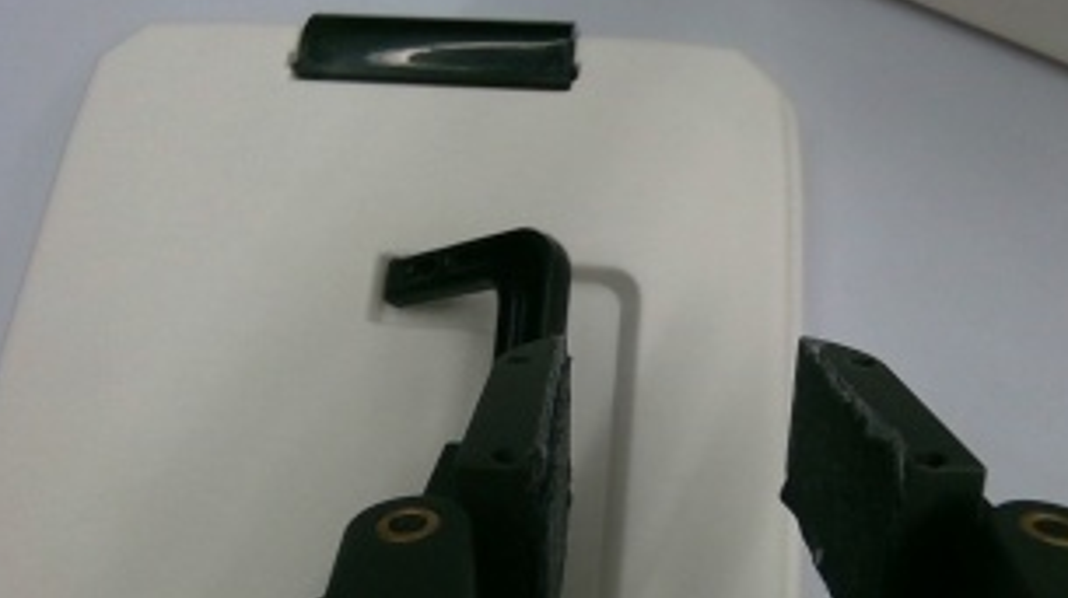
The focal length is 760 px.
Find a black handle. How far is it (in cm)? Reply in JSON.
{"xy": [477, 260], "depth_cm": 15.6}
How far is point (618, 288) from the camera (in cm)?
17.0
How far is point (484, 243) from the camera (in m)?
0.154
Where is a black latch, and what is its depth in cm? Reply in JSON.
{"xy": [435, 47], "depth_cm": 18.5}
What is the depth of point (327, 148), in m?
0.180
